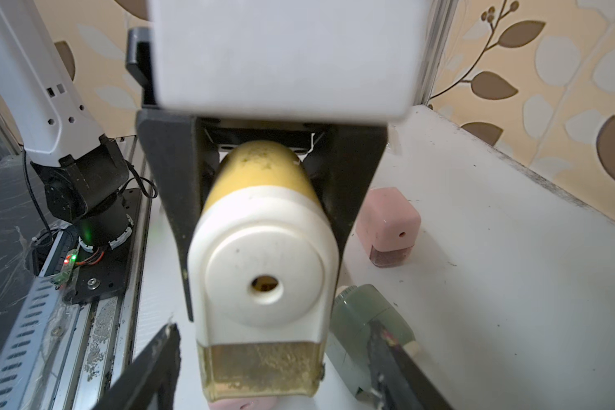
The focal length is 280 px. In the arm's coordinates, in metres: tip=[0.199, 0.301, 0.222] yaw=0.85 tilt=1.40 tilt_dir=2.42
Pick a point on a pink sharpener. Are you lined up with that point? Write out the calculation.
Pink sharpener: pixel (389, 219)
Going straight down, the gripper lands at: (276, 343)
Gap right in the image ≈ 0.134 m
Gap up in the image ≈ 0.202 m
Image right, in the arm's axes = (cos(yaw), sin(yaw)) = (cos(0.85), sin(0.85)) = (0.660, 0.751)
Image up, in the arm's axes = (-sin(yaw), cos(yaw)) = (-0.751, 0.660)
Move = gap right * image right + gap up * image up = 0.134 * (0.660, 0.751) + 0.202 * (-0.751, 0.660) = (-0.063, 0.234) m
New position = tip + move = (0.199, 0.301) + (-0.063, 0.234) = (0.136, 0.535) m
Distance to move = sqrt((-0.063)^2 + 0.234^2) = 0.242 m
Lined up (within 0.02 m)? 0.242 >= 0.02, so no
